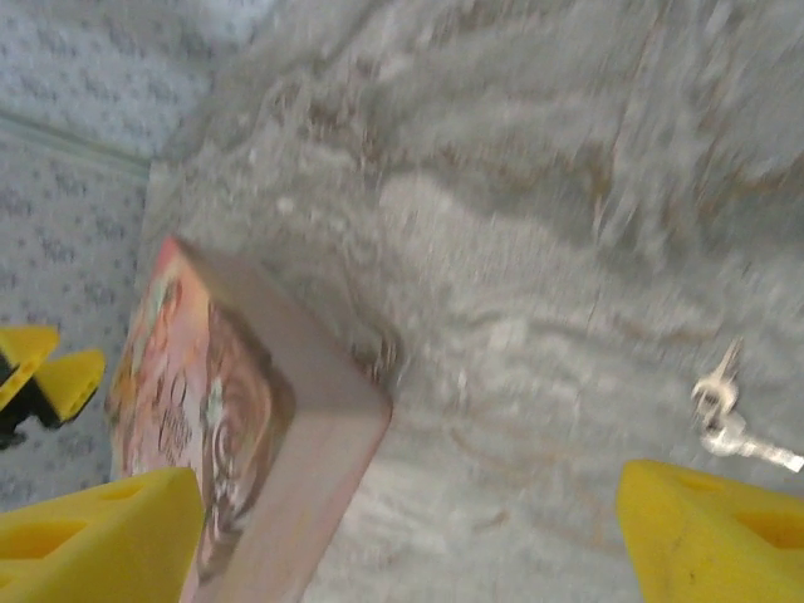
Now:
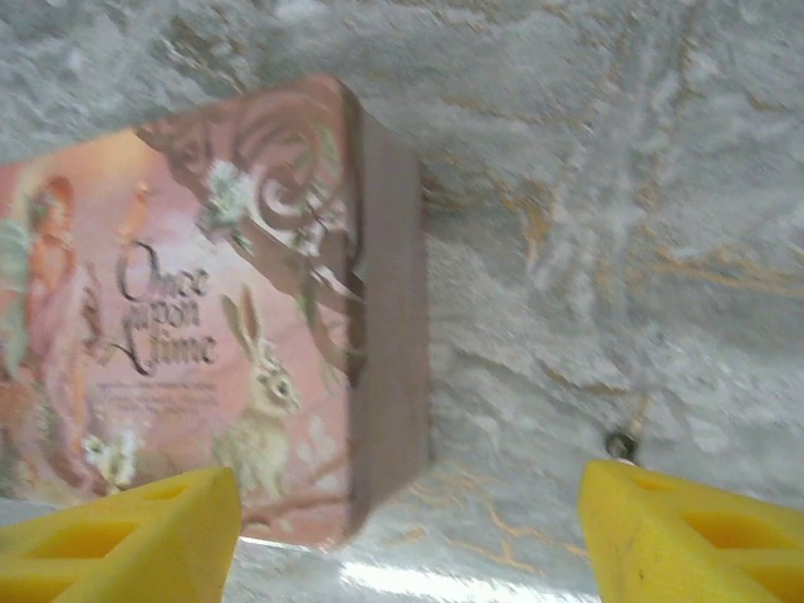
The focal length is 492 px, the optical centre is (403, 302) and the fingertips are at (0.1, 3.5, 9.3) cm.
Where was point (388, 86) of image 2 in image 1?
[463, 100]
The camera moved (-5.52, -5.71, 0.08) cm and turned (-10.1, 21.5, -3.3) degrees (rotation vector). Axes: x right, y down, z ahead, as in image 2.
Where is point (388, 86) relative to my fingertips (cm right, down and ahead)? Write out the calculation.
In image 1: (463, 100)
Lens distortion: small
Without the rotation = (463, 100) rotated by (10.1, -21.5, 3.3) degrees = (288, -18)
Parallax in y = -18 - 86 = -104 px
Pixels from centre = -18 - 302 = -320 px
Depth = (focal length × move down - pixels from centre × move ahead) / parallax = (492 × (-5.71) - (-320) × 0.08) / (-104) = (-2809.32 - (-25.6)) / (-104) = -2783.72 / (-104) = 26.8 cm
Right of the camera = (x - centre x) × depth / focal length = (388 - 403) × 26.8 / 492 = -0.8 cm
Down from the camera = (y - centre y) × depth / focal length = (86 - 302) × 26.8 / 492 = -11.8 cm
From the fingertips = (right, down, depth) - fingertips = (-0.8, -11.8, 26.8) - (0.1, 3.5, 9.3) = (-0.9, -15.3, 17.5) cm
Is that point where the fingertips would close? no
